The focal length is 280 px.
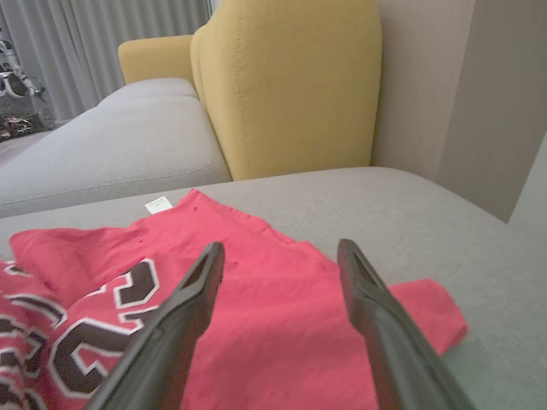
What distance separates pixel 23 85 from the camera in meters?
2.646

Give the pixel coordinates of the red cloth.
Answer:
[265, 318]

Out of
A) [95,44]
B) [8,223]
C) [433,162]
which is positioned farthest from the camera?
[95,44]

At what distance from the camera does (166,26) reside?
3112 millimetres

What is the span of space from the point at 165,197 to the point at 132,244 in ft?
0.417

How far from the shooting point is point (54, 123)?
2.873 meters

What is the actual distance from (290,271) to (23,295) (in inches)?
6.85

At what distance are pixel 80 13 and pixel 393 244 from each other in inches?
150.91

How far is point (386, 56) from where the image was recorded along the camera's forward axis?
1.860ft

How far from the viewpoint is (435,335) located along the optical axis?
0.530 feet

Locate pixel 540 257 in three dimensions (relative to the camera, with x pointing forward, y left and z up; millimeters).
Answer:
(251, -250, -49)

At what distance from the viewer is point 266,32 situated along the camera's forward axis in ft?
1.561

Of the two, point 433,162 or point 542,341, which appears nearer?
point 542,341

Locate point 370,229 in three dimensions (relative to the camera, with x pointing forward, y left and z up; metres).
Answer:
(0.294, -0.102, -0.026)

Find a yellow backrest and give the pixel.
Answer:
(288, 83)

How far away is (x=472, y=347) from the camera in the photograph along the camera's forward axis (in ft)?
0.574

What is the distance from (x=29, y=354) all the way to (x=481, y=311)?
0.295 metres

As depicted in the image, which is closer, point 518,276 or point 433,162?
point 518,276

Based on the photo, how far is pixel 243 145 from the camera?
22.35 inches
